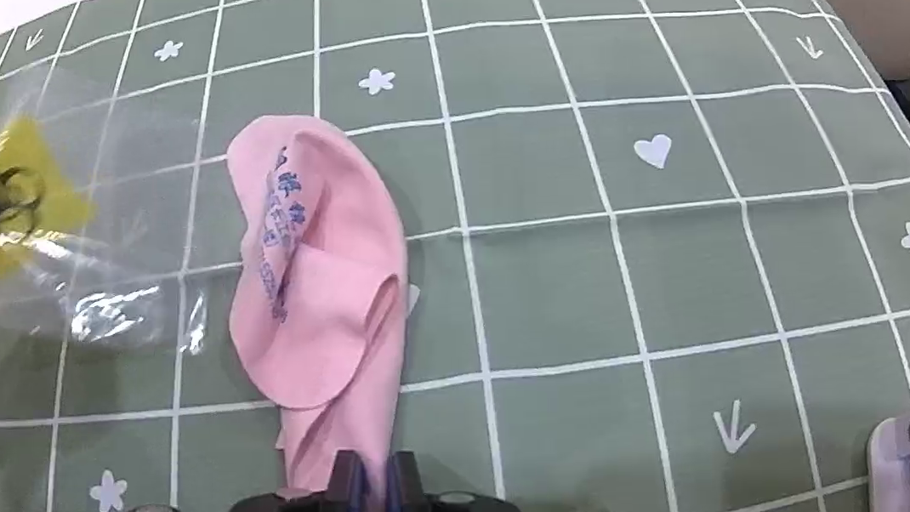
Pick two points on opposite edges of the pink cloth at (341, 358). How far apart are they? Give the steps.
Actual size: about 4.7 cm
Edges: (240, 360), (403, 357)
Apparent size = sqrt((403 - 240)^2 + (360 - 357)^2) = 163 px
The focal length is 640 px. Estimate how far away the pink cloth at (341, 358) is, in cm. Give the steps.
Distance = focal length * actual size / apparent size = 640 * 4.7 / 163 = 18.5 cm
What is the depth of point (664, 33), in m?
0.218
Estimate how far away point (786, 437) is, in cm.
15.1
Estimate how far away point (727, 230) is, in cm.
18.0
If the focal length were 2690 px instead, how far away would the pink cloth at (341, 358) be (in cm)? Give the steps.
Distance = focal length * actual size / apparent size = 2690 * 4.7 / 163 = 77.6 cm
